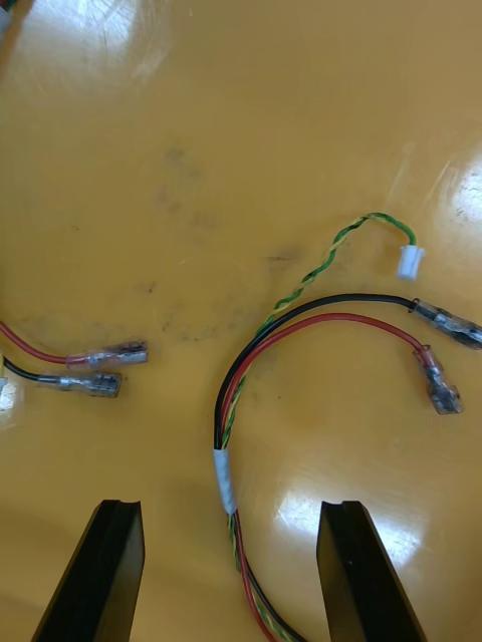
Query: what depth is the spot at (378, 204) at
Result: 10.3 cm
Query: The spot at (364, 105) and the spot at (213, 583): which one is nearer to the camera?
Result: the spot at (364, 105)
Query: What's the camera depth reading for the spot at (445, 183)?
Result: 10.1 cm
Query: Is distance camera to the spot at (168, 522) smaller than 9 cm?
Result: nope
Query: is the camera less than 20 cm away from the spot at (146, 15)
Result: yep
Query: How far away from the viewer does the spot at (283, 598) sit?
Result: 14.1 cm
